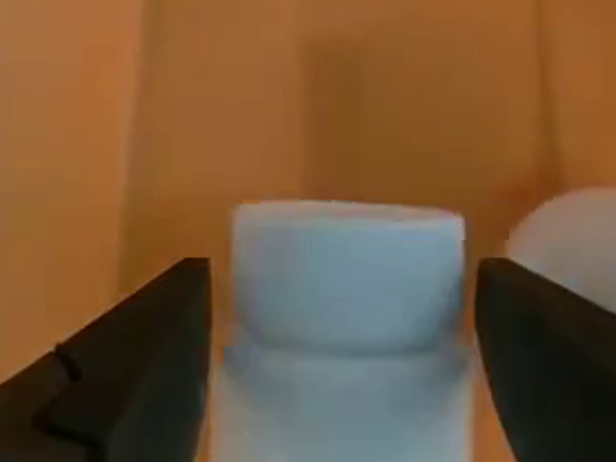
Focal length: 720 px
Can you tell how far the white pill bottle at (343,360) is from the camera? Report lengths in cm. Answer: around 10.3 cm
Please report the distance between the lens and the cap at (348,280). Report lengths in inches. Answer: around 4.0 in
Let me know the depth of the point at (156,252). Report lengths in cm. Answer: around 13.8 cm
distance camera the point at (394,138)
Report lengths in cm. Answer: around 13.8 cm
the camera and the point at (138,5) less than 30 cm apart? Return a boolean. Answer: true
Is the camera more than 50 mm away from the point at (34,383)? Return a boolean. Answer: true
